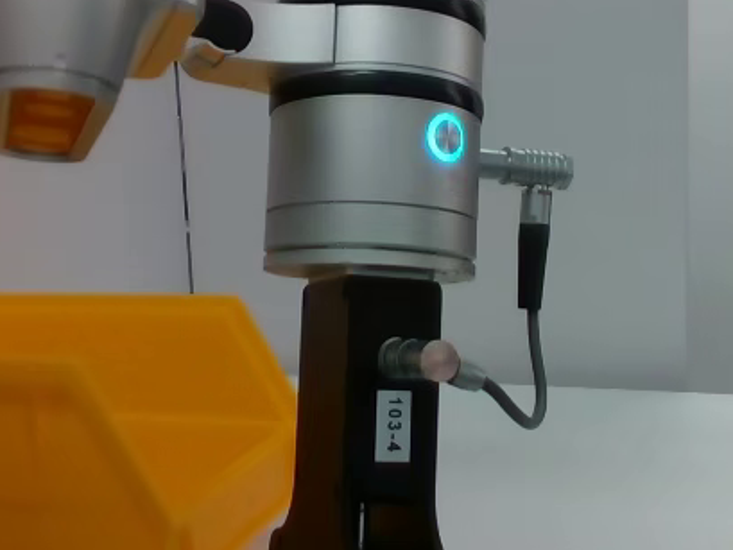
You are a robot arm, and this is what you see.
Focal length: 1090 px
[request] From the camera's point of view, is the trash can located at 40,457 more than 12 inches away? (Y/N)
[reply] Y
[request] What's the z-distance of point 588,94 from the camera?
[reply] approx. 31.2 inches
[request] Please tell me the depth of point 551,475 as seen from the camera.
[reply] approx. 24.1 inches
